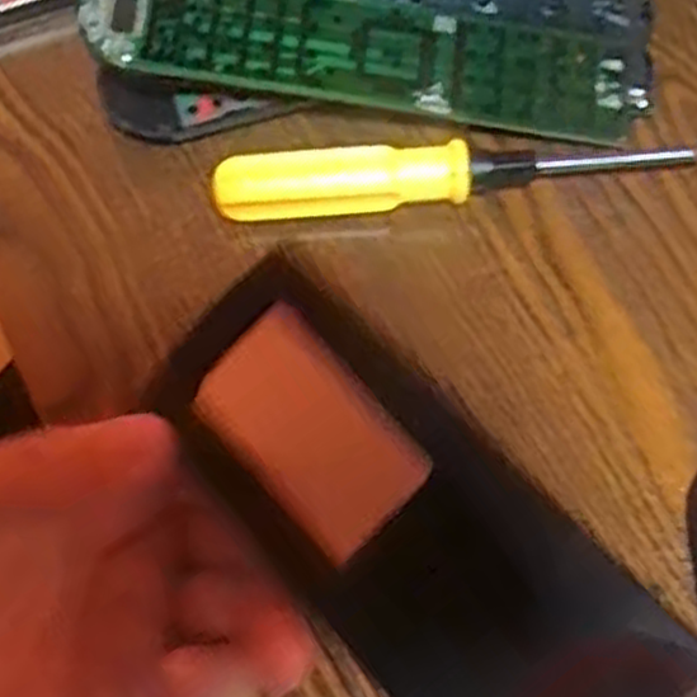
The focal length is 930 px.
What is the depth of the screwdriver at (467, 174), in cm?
29.8
